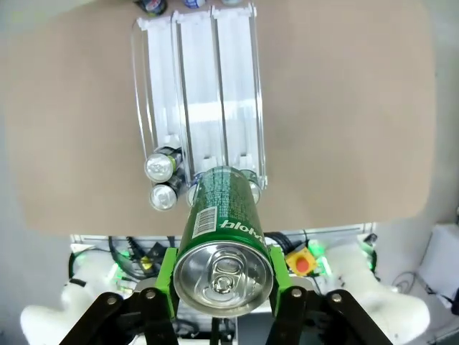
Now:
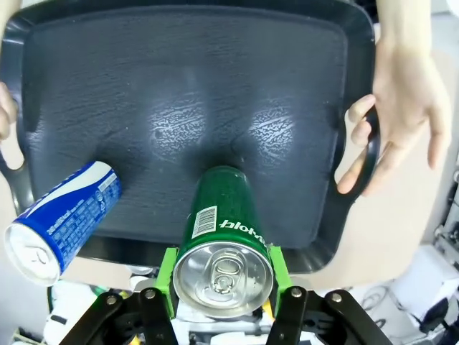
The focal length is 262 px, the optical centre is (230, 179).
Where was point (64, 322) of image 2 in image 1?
[83, 284]
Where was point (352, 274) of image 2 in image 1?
[369, 206]
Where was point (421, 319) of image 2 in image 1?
[452, 299]
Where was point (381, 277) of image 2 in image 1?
[400, 213]
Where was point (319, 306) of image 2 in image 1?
on the gripper
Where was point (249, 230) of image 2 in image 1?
on the gripper
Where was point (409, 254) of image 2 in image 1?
[423, 187]
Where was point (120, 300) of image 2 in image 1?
on the gripper
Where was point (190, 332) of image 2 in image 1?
hidden
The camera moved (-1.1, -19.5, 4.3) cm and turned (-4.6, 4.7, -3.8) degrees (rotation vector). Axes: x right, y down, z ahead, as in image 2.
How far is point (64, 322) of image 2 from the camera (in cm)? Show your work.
In image 1: (83, 284)
Lens distortion: too large to triangulate
Depth by eye: about 57.9 cm
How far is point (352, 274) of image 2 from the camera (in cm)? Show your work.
In image 1: (369, 206)
Lens distortion: too large to triangulate
Depth by eye: about 57.5 cm
